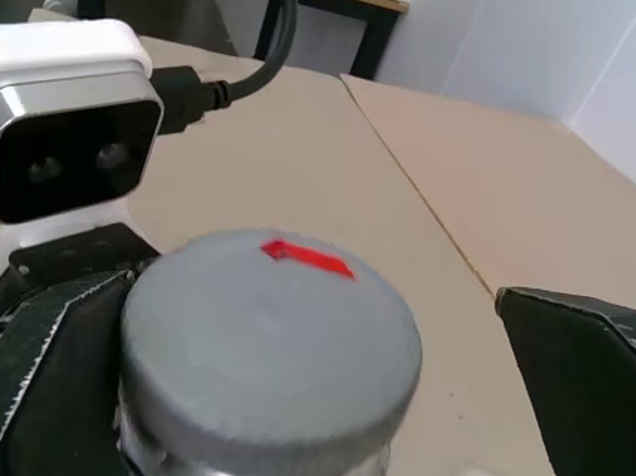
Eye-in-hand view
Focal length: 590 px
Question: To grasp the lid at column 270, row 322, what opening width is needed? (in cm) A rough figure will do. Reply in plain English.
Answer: Probably around 5 cm.

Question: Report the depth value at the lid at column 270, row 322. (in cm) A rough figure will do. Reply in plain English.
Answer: Roughly 9 cm.

